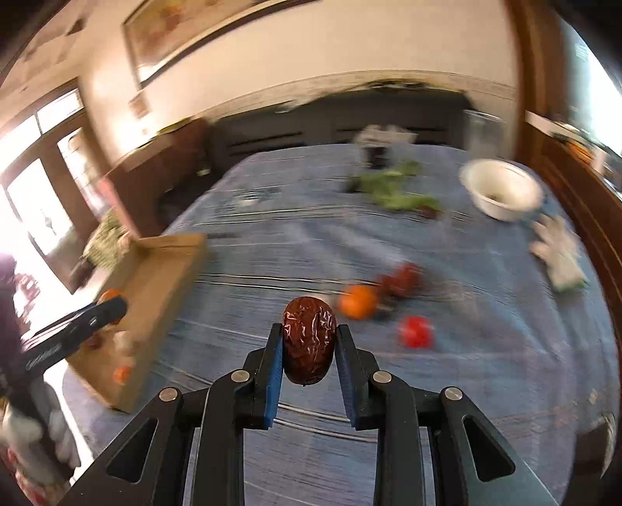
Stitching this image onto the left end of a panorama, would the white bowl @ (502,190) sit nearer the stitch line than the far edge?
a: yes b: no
a
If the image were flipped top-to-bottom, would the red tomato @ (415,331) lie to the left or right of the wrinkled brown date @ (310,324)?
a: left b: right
b
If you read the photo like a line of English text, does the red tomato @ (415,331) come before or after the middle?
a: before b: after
b
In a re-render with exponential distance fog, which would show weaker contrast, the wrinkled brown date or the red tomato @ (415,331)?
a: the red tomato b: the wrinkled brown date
a
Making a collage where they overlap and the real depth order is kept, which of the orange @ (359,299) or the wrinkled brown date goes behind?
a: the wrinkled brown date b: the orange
b
